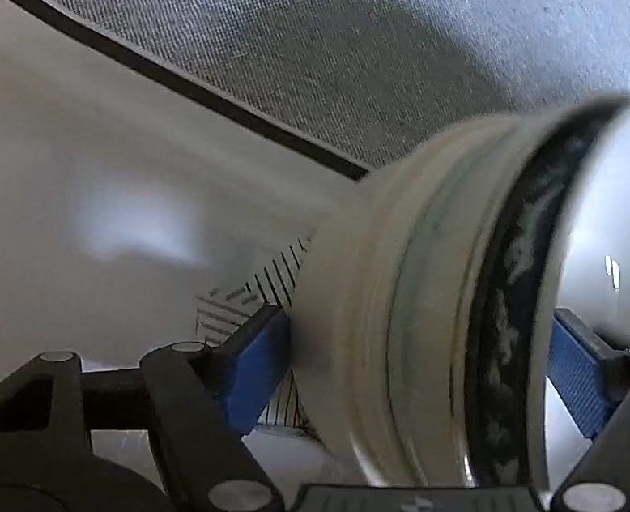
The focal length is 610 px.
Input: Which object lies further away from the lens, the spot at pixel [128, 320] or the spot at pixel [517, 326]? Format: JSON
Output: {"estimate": "spot at pixel [128, 320]"}
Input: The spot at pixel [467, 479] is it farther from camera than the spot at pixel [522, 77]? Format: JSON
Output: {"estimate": false}
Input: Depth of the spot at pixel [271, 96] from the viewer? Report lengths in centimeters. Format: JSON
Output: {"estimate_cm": 16.1}
